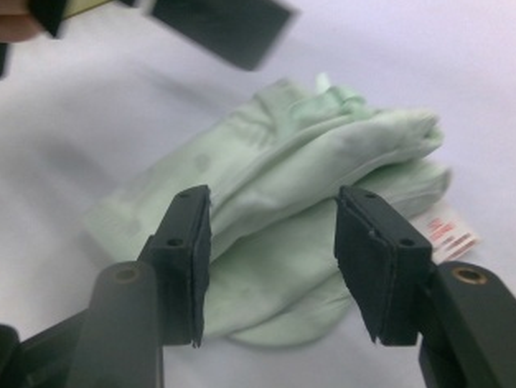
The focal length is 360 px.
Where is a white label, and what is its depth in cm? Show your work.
Position in the image: (452, 231)
Opposite edges: (430, 209), (460, 256)
Size in the image = √((460 − 430)² + (256 − 209)²) = 56 px
True size ≈ 2.4 cm
Distance = focal length × true size / size in the image = 360 × 2.4 / 56 = 15.4 cm
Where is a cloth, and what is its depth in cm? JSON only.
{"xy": [322, 159], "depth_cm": 13.1}
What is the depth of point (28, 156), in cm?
20.7
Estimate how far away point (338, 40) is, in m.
0.257
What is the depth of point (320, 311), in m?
0.138
